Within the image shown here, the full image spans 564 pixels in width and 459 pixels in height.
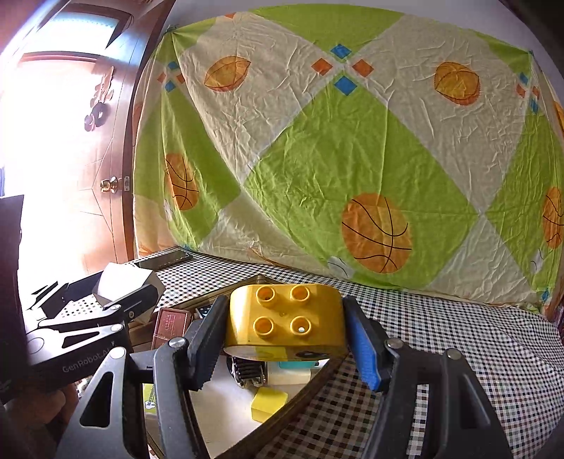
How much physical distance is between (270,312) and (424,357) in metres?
0.069

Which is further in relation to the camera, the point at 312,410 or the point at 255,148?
the point at 255,148

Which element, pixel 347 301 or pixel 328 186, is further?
pixel 328 186

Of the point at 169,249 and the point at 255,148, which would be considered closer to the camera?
the point at 255,148

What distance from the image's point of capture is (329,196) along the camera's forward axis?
418 mm

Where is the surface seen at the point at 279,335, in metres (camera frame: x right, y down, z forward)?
(-0.002, 0.038, 0.085)

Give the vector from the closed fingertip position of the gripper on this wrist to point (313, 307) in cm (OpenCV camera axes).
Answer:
(1.2, -0.8, -3.6)

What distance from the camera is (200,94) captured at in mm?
445

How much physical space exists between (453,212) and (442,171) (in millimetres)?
84

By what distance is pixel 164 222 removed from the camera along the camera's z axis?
616mm

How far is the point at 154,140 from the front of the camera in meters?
0.539

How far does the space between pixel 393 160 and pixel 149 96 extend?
2.447 feet

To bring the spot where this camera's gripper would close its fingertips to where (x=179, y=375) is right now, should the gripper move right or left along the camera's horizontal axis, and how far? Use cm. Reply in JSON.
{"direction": "left", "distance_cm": 3.6}

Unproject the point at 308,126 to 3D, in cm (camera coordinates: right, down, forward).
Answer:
(4.9, -23.5, 39.3)

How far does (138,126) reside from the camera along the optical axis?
516mm

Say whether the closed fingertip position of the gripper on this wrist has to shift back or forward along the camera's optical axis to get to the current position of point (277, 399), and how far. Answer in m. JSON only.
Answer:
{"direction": "forward", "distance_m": 0.031}

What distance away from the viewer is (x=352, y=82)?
340 millimetres

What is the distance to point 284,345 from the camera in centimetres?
8.3

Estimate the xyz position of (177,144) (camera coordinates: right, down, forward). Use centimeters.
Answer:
(-30.1, -27.6, 50.7)

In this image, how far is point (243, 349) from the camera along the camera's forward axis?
3.47 inches

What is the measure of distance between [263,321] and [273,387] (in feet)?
0.532

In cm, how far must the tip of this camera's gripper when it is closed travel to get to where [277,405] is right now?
11.0

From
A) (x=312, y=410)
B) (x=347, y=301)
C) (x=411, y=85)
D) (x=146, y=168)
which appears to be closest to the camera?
(x=347, y=301)

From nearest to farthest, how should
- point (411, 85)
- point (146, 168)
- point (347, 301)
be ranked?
1. point (347, 301)
2. point (411, 85)
3. point (146, 168)

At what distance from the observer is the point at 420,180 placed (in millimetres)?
347

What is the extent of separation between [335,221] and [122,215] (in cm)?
71.3

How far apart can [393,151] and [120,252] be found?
0.937 metres
